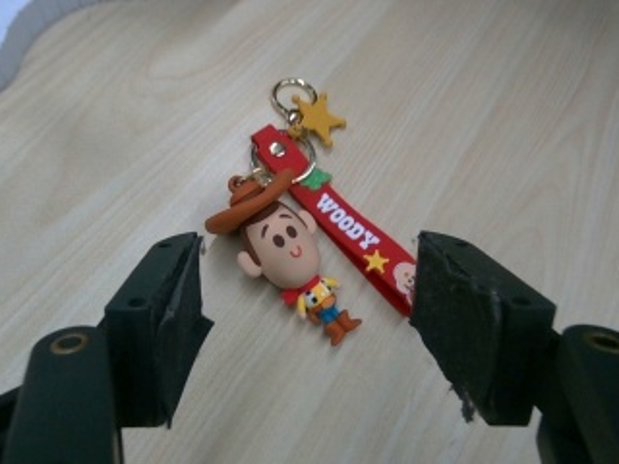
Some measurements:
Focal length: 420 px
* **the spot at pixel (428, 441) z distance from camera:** 162 millimeters
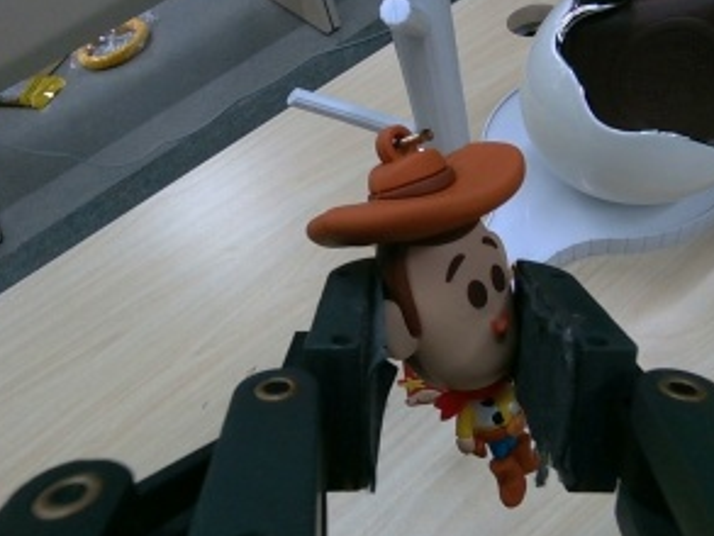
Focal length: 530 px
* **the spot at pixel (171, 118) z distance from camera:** 1949 millimeters
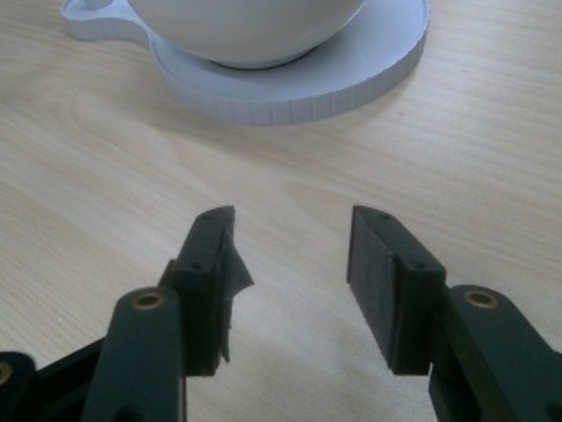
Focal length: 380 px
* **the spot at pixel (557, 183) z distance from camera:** 163 millimeters
